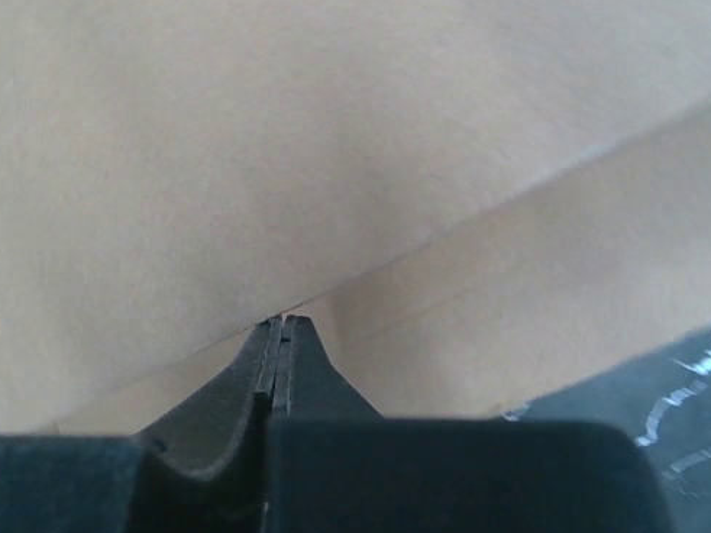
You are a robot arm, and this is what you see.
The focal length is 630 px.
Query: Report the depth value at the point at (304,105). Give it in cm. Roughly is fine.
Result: 18
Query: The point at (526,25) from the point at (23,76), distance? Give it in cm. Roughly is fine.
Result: 15
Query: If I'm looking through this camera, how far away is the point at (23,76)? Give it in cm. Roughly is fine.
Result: 19
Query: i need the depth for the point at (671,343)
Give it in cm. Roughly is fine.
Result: 19
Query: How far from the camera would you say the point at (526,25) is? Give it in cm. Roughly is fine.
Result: 18
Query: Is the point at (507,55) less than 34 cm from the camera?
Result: Yes.
